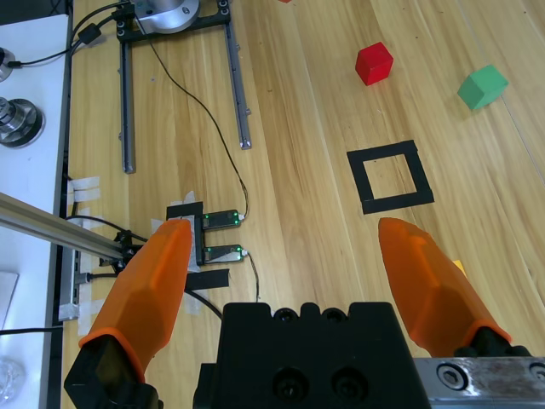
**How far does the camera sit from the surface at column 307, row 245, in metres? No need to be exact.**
Depth: 0.47 m.

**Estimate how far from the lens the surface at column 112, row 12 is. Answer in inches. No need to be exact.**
That's 23 in.

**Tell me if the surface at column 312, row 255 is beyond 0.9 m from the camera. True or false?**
False.

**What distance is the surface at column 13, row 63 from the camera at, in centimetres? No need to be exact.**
61 cm or so.

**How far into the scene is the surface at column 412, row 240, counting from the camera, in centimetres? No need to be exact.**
Roughly 12 cm.

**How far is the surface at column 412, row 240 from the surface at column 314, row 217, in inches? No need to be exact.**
Roughly 14 in.

